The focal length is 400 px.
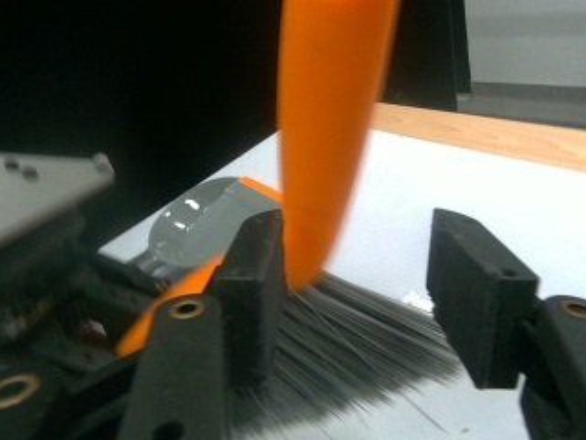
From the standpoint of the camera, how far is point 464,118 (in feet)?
1.619

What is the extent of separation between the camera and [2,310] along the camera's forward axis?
6.15 inches

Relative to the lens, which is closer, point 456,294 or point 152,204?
point 456,294

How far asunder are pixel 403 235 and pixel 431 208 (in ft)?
0.137

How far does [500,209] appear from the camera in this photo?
32.5 cm

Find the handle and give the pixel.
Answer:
(328, 118)

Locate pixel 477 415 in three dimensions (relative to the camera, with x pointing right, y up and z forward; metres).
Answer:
(0.103, -0.109, 0.214)

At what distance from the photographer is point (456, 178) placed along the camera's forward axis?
378mm

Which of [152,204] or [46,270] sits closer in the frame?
[46,270]

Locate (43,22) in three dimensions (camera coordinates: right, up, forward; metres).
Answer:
(-0.311, 0.247, 0.519)

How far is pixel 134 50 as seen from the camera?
23.22 inches

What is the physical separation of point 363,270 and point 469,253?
0.256 metres

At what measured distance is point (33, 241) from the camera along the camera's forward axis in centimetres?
15.2

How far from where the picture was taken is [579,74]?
1.495m

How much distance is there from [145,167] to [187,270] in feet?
0.992

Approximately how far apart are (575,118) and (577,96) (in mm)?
171

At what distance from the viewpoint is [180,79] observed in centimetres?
64.1

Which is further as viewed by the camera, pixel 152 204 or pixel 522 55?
pixel 522 55

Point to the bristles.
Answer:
(356, 338)
